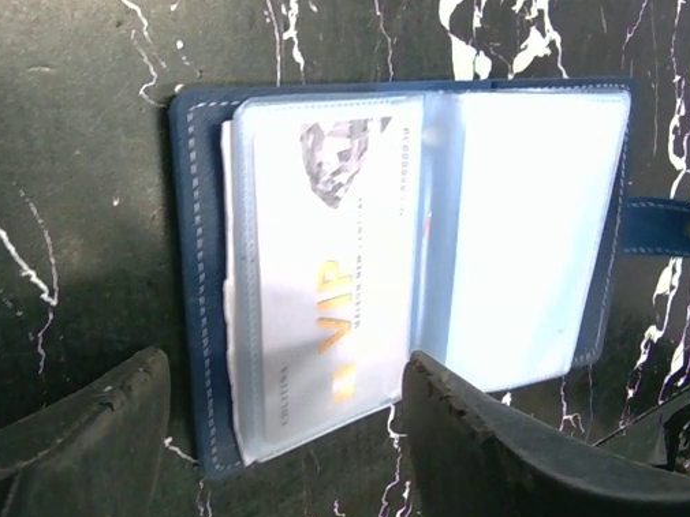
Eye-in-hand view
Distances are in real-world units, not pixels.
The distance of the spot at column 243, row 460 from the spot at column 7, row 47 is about 11.8 centimeters.
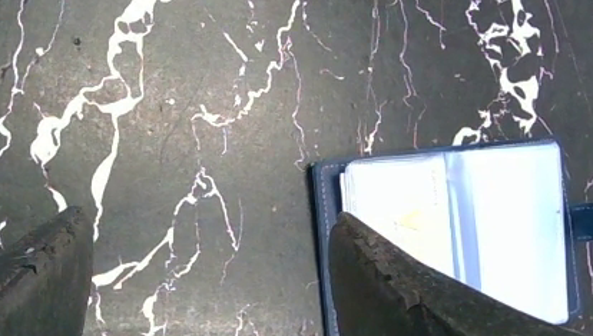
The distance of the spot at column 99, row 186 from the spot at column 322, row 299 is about 12.0 centimeters.
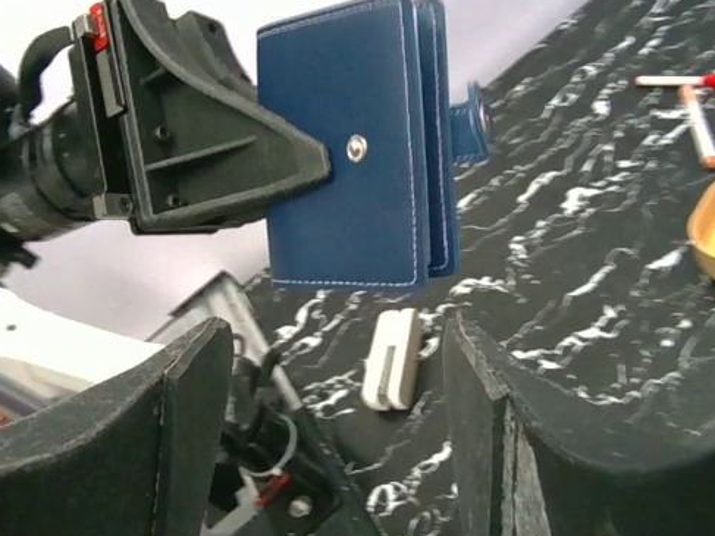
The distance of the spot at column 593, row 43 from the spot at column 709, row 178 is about 29.4 centimeters.
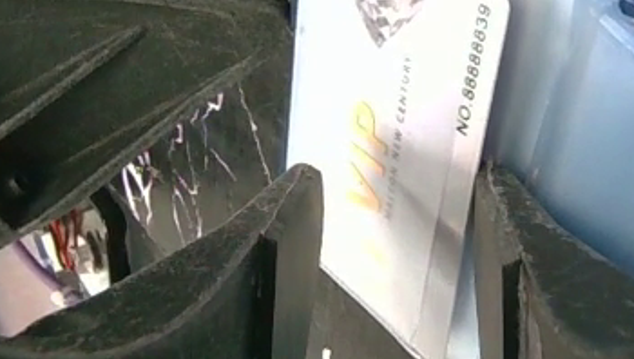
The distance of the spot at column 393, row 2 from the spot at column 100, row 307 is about 8.2 centimeters.
